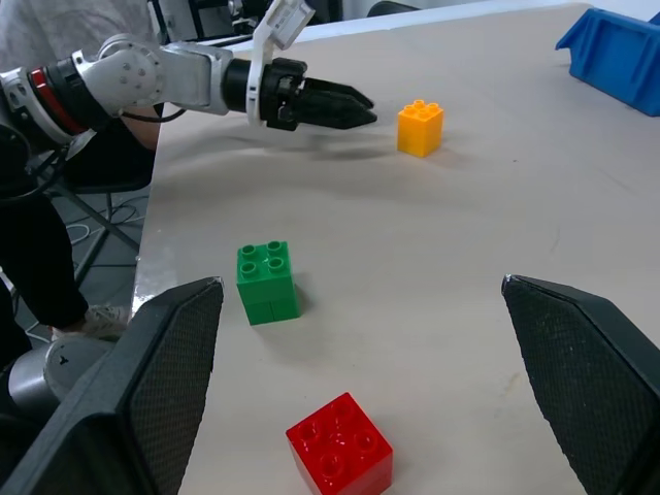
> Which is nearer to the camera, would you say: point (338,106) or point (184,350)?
When point (338,106) and point (184,350) are compared by distance to the camera, the closer is point (184,350).
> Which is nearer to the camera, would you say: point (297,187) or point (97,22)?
When point (297,187) and point (97,22) are compared by distance to the camera, the closer is point (297,187).
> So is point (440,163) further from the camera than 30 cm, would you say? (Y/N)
Y
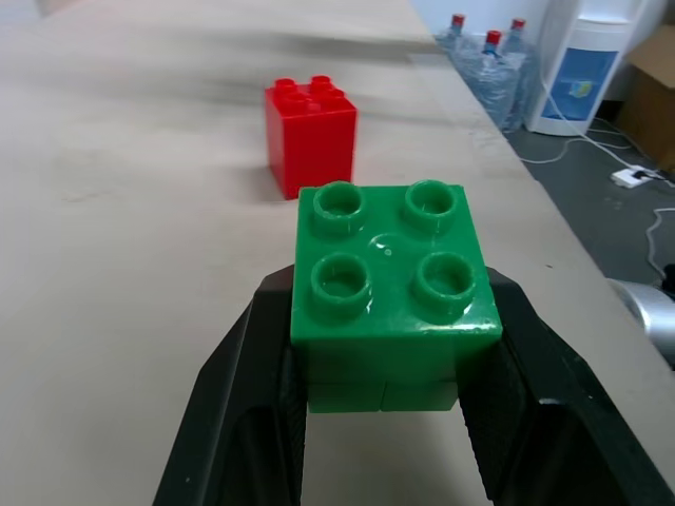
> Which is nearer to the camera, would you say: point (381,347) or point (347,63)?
When point (381,347) and point (347,63) are compared by distance to the camera, the closer is point (381,347).
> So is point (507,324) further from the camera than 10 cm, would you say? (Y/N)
N
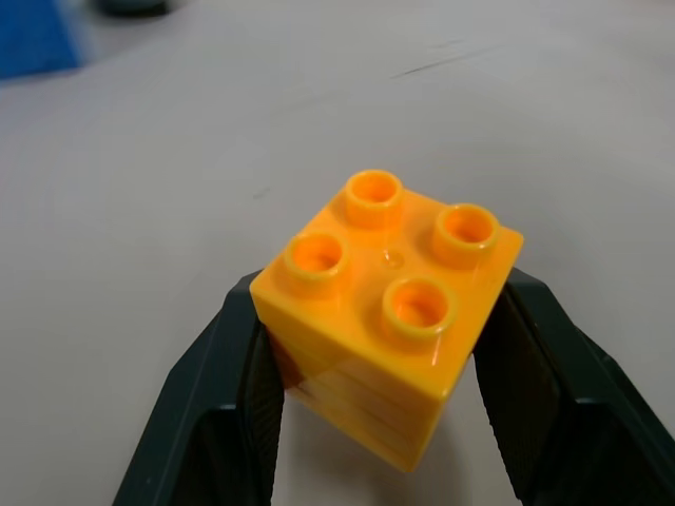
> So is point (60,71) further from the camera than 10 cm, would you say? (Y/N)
Y
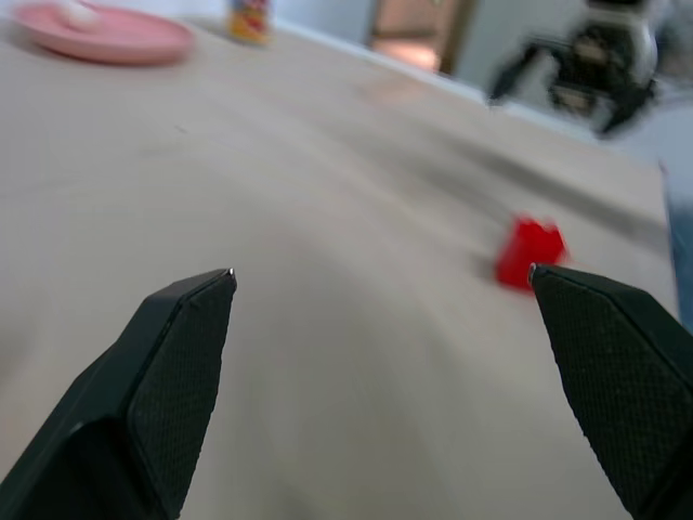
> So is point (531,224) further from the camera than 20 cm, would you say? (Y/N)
Y
